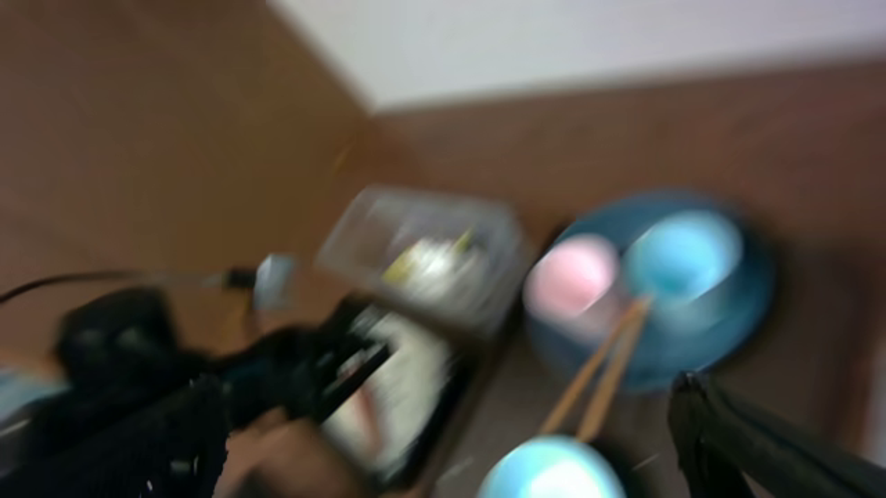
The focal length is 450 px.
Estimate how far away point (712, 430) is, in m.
0.08
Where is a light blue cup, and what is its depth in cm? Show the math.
Position in the image: (684, 256)
Endpoints: (657, 223), (725, 315)
Span in the image = √((725 − 657)² + (315 − 223)²) = 114 px
Real span ≈ 9.4 cm
Distance from the camera = focal length × real span ÷ span in the image = 450 × 9.4 ÷ 114 = 37.1 cm
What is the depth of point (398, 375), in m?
0.60
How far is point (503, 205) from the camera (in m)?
0.65
